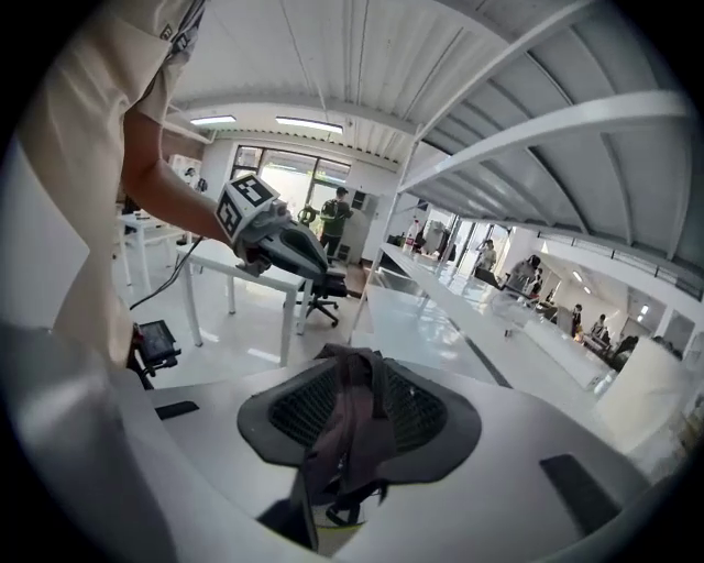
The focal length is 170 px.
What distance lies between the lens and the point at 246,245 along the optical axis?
0.691 ft

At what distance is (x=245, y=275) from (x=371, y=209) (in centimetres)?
373.4

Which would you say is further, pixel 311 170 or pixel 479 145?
pixel 311 170

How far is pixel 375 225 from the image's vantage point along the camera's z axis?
4.087 m

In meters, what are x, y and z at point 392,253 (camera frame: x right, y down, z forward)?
(0.196, -0.163, 0.949)

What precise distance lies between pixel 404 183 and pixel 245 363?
1.777m

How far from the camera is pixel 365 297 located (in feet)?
4.665

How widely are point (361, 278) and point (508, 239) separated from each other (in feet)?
18.797

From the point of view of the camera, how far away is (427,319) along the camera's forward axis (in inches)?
42.82

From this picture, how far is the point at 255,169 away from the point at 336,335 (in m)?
5.304

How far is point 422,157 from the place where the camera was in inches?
99.25

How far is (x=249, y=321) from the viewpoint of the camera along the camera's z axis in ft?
4.664

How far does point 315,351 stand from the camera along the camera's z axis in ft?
4.501

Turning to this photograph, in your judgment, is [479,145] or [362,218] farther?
[362,218]

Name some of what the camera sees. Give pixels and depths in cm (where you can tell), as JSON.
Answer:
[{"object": "white table", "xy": [232, 264], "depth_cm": 78.9}, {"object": "black office chair", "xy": [322, 291], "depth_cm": 158.0}, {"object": "dark backpack strap", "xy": [342, 433]}]

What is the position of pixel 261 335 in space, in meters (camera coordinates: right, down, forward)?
(-0.874, 0.490, 1.325)

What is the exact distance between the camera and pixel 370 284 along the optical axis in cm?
139.2

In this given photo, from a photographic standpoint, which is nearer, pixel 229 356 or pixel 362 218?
pixel 229 356
